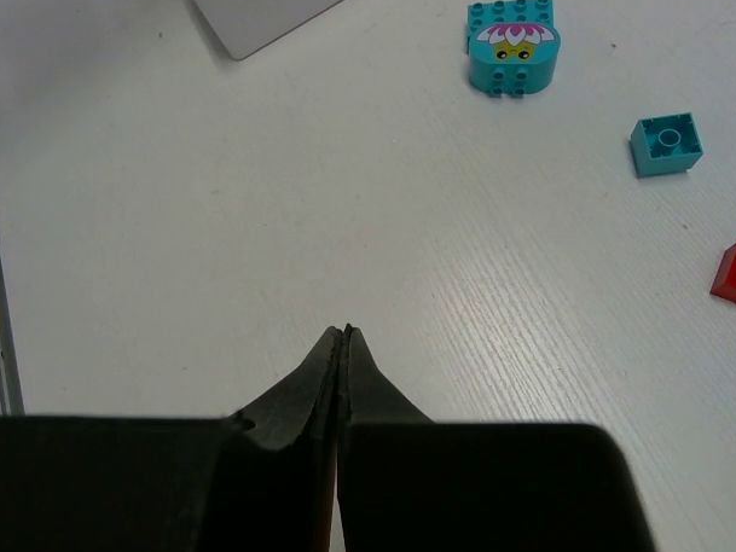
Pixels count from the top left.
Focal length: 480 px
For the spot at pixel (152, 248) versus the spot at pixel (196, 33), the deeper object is the spot at pixel (196, 33).
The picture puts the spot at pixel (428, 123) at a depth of thirty-seven centimetres.
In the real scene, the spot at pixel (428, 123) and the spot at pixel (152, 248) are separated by twenty-four centimetres, point to point.
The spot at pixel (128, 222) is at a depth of forty centimetres.
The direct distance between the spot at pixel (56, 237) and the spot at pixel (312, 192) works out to twenty-three centimetres.
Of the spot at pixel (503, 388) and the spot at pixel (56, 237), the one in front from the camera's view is the spot at pixel (503, 388).
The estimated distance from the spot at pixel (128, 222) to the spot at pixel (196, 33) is twenty centimetres.
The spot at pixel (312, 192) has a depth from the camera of thirty-seven centimetres.
